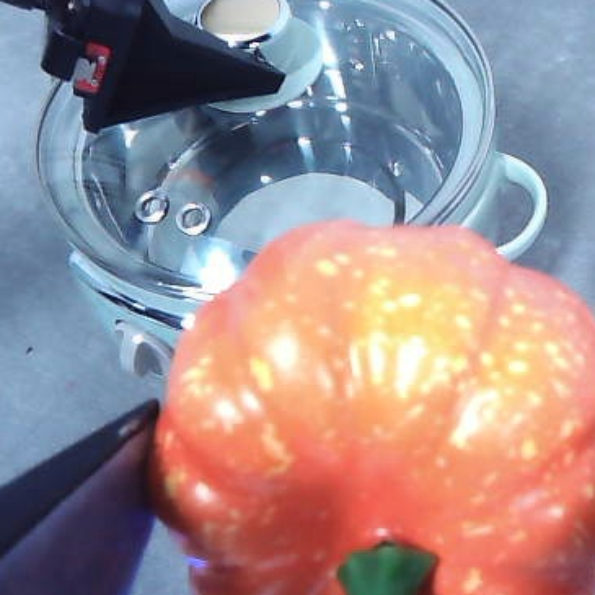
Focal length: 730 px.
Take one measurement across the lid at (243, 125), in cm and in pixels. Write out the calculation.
Real span: about 24.1 cm
Opposite edges: (46, 189), (480, 49)
Span in the image = sqrt((480 - 46)^2 + (189 - 49)^2) = 456 px
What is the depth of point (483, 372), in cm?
10.1
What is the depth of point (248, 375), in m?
0.100
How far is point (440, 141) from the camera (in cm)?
45.5
